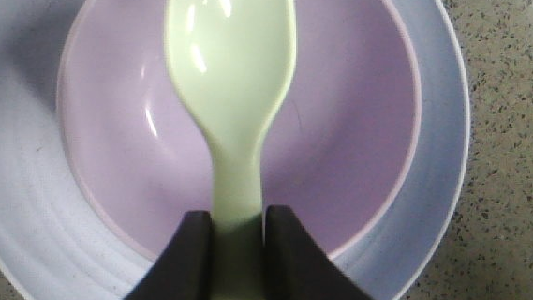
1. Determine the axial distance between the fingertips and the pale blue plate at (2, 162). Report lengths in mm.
Measured along the approach axis, the fingertips are short of the pale blue plate at (2, 162) by 73 mm.
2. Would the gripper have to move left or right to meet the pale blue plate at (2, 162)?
Measured against the claw, the pale blue plate at (2, 162) lies left.
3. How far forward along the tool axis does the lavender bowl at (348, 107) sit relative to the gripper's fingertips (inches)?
Only counting the approach direction, the lavender bowl at (348, 107) is forward of the fingertip plane by 3.7 in.
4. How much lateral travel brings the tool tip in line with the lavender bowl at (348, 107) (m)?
Measured left/right from the fingertips, the lavender bowl at (348, 107) sits 0.051 m to the right.
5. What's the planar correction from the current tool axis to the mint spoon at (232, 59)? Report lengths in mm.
In the gripper's frame, pointing the fingers straight at the mint spoon at (232, 59) calls for a shift of 1 mm to the left and 44 mm up.
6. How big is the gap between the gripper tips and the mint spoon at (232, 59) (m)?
Distance from the claw tips to the mint spoon at (232, 59) is estimated at 0.047 m.
